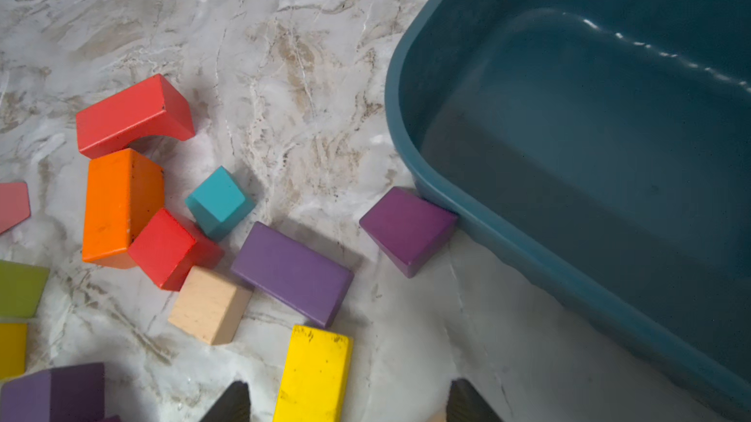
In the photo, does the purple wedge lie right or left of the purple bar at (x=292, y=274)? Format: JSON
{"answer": "right"}
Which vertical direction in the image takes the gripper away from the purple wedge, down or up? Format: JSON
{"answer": "down"}
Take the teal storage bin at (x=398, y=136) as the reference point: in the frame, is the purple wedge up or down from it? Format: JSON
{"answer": "down"}
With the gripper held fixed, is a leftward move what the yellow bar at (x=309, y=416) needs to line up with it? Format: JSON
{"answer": false}
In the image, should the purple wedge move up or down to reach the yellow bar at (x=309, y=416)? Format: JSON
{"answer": "down"}
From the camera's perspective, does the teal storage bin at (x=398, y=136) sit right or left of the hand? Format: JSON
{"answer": "right"}
